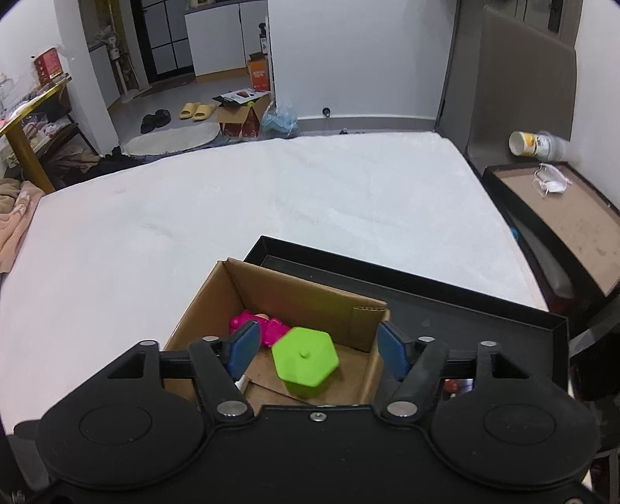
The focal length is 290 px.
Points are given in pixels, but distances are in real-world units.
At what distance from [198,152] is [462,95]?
1.190 m

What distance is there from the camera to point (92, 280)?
1.129 ft

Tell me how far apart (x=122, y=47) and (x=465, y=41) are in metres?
2.913

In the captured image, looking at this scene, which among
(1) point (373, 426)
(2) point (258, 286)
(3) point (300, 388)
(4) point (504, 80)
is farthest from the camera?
(4) point (504, 80)

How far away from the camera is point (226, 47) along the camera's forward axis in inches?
71.24

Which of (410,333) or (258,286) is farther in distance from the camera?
(410,333)

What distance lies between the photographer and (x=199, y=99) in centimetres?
174.0

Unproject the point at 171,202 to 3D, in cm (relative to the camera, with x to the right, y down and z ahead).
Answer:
(-24.6, -9.3, 43.8)

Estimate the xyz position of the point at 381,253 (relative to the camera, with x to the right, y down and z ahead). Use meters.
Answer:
(0.080, -0.005, 0.358)

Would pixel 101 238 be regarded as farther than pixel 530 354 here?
Yes

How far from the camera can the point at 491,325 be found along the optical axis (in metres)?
0.281

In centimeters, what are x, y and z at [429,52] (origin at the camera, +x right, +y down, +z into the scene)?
(54.0, -98.9, 106.3)

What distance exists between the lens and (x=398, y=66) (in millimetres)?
1138

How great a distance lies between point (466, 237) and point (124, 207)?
56.9 centimetres

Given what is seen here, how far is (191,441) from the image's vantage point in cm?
4.4

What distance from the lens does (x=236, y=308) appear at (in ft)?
0.864

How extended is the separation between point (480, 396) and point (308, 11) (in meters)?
1.388

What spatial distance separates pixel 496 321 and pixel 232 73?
2509 mm

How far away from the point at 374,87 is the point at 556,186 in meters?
1.055

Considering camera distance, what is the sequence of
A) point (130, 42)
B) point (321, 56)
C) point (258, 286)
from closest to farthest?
1. point (258, 286)
2. point (321, 56)
3. point (130, 42)

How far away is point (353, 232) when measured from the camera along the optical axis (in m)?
0.380

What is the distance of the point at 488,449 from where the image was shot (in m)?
0.039

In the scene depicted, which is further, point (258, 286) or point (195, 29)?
point (195, 29)
